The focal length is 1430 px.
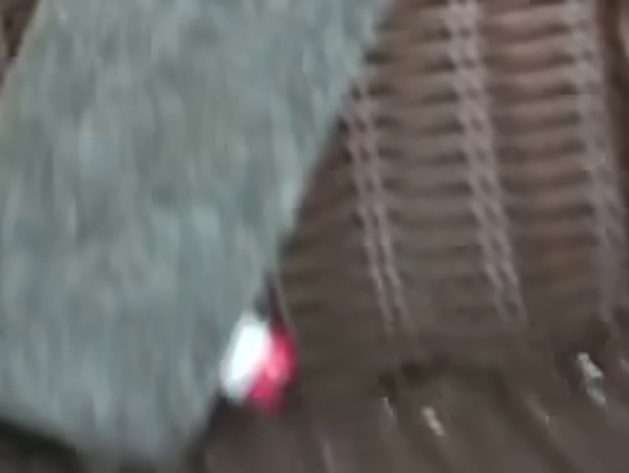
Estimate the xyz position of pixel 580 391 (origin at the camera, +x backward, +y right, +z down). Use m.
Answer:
(-0.253, 0.046, 0.027)

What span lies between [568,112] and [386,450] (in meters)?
0.070

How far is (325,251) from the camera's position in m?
0.258

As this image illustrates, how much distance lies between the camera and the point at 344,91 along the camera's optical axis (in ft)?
0.757

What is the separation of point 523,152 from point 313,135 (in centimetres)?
4.9

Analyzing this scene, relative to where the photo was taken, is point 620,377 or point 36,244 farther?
point 620,377

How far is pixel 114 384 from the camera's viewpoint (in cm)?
22.4

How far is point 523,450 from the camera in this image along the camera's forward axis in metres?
0.236

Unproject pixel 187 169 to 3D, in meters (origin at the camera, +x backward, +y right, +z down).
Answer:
(-0.225, -0.020, -0.011)

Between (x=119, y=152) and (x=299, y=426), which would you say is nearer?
(x=119, y=152)

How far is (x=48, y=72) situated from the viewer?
22.2 cm

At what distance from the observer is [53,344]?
0.222 meters

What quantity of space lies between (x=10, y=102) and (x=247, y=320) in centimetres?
5.0

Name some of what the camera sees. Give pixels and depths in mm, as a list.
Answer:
- black eraser block [169,98]: 225 mm

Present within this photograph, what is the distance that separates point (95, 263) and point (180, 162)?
0.021m

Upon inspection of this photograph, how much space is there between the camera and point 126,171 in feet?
0.733

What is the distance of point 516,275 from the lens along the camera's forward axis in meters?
0.264
